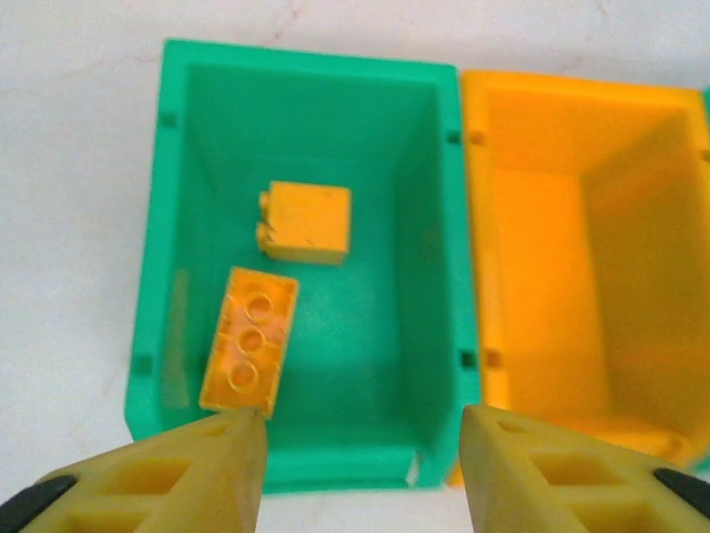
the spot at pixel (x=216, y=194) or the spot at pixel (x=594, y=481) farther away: the spot at pixel (x=216, y=194)
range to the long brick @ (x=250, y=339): 8 inches
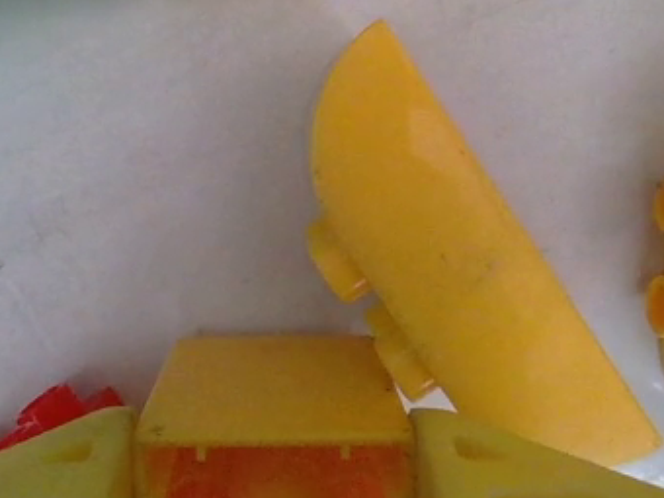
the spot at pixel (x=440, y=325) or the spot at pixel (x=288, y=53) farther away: the spot at pixel (x=288, y=53)
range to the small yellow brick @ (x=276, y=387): 4 inches
